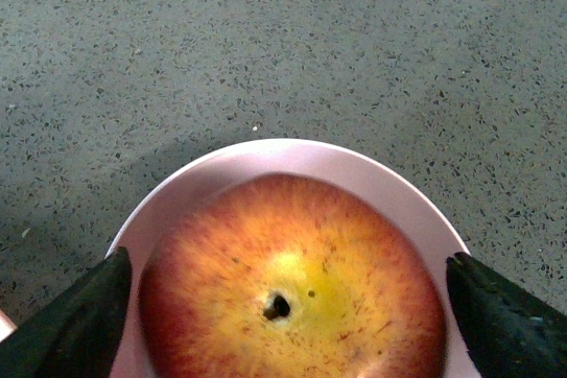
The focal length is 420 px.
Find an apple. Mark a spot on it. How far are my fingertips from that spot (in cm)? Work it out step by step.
Where the fingertips would meet: pixel (283, 265), depth ≈ 10.2 cm
Apple: pixel (290, 306), depth ≈ 8.2 cm
Forward = object depth - fingertip depth = 8.2 - 10.2 = -2.0 cm
Right of the fingertips ≈ 0.0 cm
Down from the fingertips ≈ 0.4 cm
Total distance = √(forward² + right² + down²) = √((-2.0)² + 0.0² + 0.4²) = 2.0 cm
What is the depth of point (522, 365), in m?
0.08
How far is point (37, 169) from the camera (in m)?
0.18
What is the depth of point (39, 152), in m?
0.18
